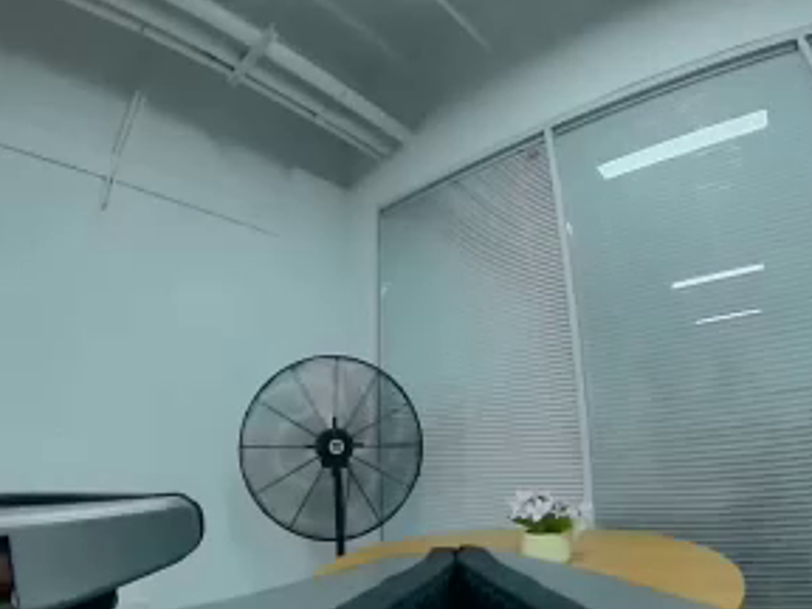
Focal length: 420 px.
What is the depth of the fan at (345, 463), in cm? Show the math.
Actual span ≈ 77.5 cm
Opposite edges: (266, 384), (394, 512)
Span in the image = √((394 - 266)² + (512 - 384)²) = 181 px
Distance = focal length × actual span / span in the image = 420 × 77.5 / 181 = 179.8 cm
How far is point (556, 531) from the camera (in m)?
0.990
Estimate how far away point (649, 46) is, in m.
1.540
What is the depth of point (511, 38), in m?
2.012
